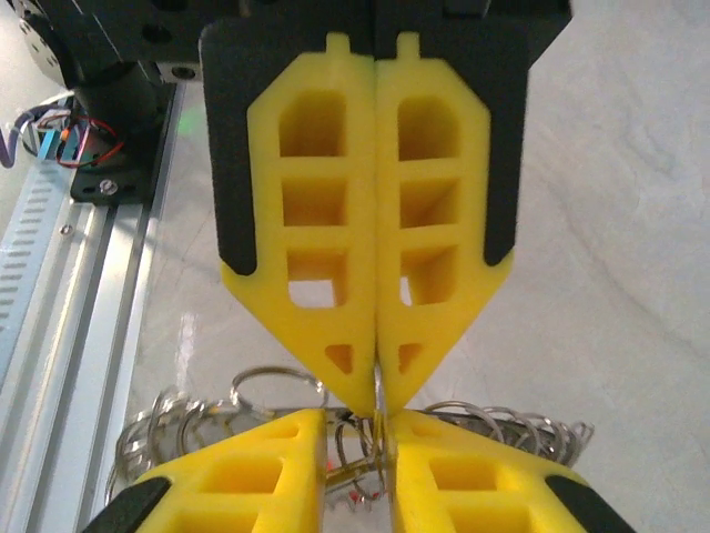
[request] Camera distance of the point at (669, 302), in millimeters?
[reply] 338
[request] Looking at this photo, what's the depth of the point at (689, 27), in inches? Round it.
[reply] 20
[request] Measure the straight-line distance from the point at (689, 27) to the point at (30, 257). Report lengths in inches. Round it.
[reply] 29
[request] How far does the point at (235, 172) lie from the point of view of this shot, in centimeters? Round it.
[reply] 7
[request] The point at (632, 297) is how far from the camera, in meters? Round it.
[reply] 0.34
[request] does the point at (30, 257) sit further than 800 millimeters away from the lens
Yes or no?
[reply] no
